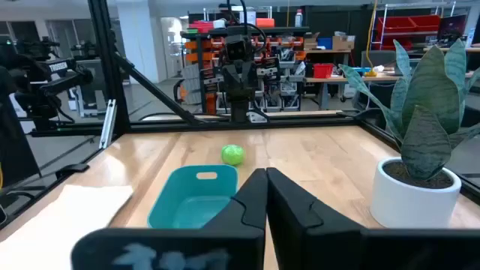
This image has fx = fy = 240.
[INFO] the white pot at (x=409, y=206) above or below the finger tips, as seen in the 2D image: Below.
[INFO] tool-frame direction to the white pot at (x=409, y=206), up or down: Down.
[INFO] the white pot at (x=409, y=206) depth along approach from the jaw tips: 159 mm.
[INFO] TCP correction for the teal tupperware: 90 mm left; 174 mm down.
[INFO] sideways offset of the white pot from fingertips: 198 mm right.
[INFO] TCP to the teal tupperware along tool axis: 231 mm.
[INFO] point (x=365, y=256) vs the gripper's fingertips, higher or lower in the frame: Lower.
